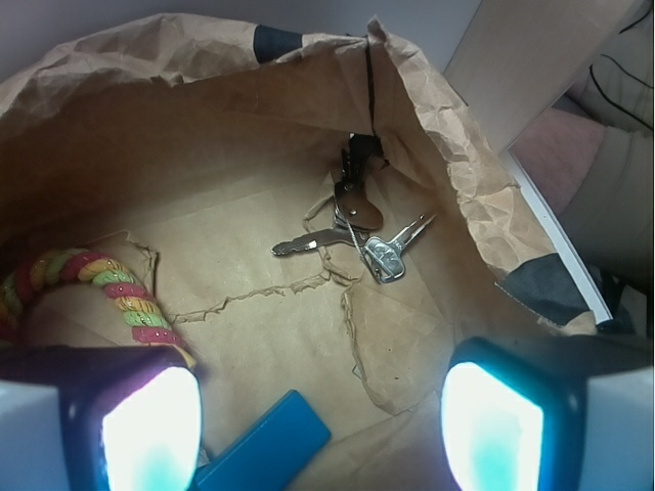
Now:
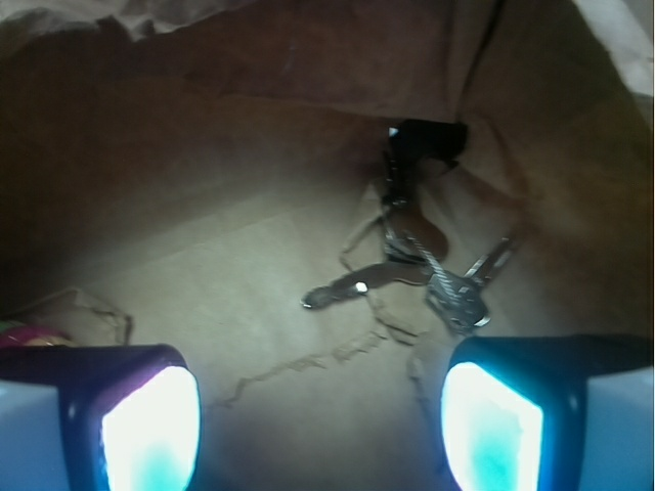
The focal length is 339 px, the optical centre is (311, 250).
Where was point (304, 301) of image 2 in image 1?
[274, 250]
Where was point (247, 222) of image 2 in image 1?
[240, 195]
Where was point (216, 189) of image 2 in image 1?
[220, 171]
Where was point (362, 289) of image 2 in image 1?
[313, 246]
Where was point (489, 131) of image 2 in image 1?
[396, 142]
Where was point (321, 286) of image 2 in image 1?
[286, 242]
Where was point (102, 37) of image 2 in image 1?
[153, 85]
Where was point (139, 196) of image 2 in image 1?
[168, 173]
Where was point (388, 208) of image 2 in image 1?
[338, 191]
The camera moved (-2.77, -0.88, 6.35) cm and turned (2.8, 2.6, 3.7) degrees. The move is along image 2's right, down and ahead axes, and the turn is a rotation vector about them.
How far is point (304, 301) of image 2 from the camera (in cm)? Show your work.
Match in image 1: (274, 250)
Lens distortion: small
With the camera's turn undone = (274, 250) rotated by (-2.8, -2.6, -3.7) degrees = (259, 270)
Disparity in x = 259 - 304 = -45 px
Pixels from centre = 259 - 311 = -52 px
Depth = (focal length · move right - pixels from centre · move ahead) / disparity = (339 · (-2.77) - (-52) · 6.35) / (-45) = (-939.03 - (-330.2)) / (-45) = -608.83 / (-45) = 13.5 cm
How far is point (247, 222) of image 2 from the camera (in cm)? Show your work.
Match in image 1: (240, 195)
Lens distortion: small
With the camera's turn undone = (240, 195) rotated by (-2.8, -2.6, -3.7) degrees = (221, 217)
Disparity in x = 221 - 247 = -26 px
Pixels from centre = 221 - 311 = -90 px
Depth = (focal length · move right - pixels from centre · move ahead) / disparity = (339 · (-2.77) - (-90) · 6.35) / (-26) = (-939.03 - (-571.5)) / (-26) = -367.53 / (-26) = 14.1 cm
